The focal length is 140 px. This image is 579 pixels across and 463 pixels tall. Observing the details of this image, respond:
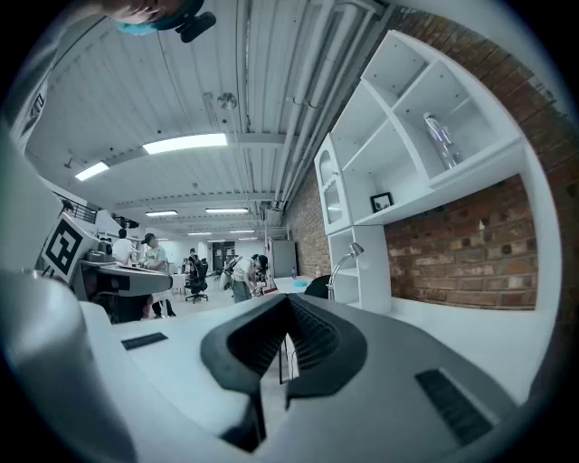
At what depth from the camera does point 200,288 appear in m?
3.131

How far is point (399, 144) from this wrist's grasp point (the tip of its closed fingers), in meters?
0.772

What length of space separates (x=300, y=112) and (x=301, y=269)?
2.598 meters

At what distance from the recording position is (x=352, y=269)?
830 millimetres

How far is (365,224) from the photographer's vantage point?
66.3cm

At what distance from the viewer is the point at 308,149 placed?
1693 millimetres

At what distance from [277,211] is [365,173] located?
3.316m

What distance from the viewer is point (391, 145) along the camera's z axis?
0.489m

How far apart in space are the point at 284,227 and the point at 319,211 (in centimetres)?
223.0

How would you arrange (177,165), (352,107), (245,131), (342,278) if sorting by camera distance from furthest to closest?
(177,165)
(245,131)
(342,278)
(352,107)

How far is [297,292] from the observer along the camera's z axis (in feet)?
4.470

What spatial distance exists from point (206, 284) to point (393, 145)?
14.242 feet

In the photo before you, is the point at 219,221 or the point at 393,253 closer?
the point at 393,253

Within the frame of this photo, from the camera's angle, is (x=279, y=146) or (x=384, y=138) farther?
(x=279, y=146)

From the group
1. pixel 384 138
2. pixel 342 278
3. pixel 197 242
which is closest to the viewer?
pixel 384 138

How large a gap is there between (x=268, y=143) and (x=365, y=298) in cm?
208.5

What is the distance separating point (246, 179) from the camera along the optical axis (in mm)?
2903

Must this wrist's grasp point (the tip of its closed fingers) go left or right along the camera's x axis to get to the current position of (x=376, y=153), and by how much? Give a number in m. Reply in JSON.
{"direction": "right", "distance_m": 0.431}

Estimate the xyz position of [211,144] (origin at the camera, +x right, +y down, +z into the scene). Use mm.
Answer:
(-965, -1040, 1383)

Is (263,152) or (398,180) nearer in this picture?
(398,180)

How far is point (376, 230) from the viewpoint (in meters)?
0.686

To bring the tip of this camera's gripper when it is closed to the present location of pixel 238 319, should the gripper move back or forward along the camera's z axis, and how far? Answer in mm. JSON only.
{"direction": "back", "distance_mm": 48}

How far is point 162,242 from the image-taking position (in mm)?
3770

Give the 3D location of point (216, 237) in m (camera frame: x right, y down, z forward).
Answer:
(-2.394, 0.273, 4.151)

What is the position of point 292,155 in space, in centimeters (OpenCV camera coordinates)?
(4.1, -115.3, 200.7)

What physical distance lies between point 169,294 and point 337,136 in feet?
16.592

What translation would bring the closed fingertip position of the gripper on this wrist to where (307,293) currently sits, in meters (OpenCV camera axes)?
(0.119, 0.371, 0.741)
